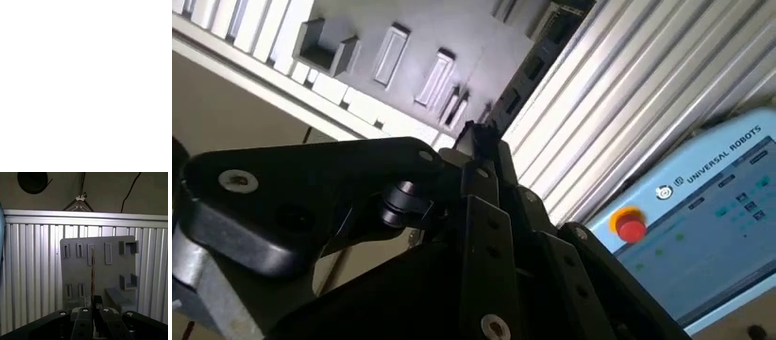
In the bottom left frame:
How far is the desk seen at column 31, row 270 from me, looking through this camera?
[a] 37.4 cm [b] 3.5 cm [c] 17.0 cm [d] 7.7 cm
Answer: a
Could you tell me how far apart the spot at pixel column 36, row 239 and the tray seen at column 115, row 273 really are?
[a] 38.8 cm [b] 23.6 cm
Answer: b
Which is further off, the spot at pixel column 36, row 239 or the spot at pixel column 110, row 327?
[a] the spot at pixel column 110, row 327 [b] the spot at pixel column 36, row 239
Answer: b
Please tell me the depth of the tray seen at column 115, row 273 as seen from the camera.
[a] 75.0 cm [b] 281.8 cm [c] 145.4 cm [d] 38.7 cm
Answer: d
